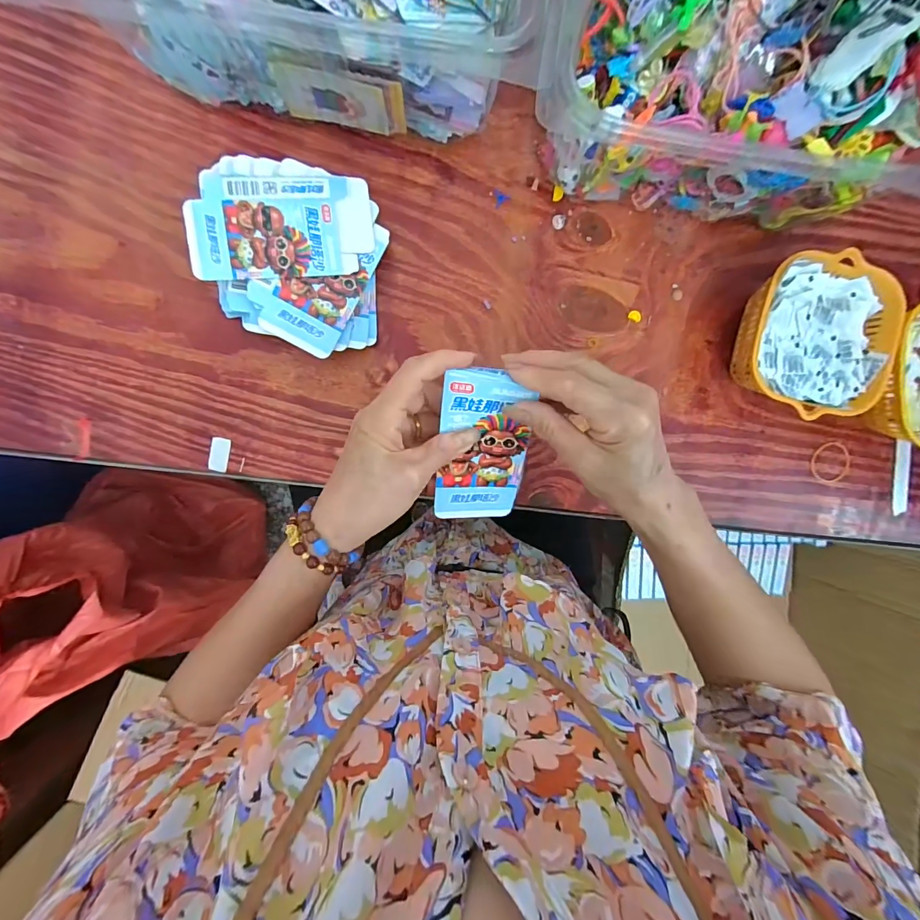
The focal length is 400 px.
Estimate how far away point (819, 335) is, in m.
0.36
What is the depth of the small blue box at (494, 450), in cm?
30.0
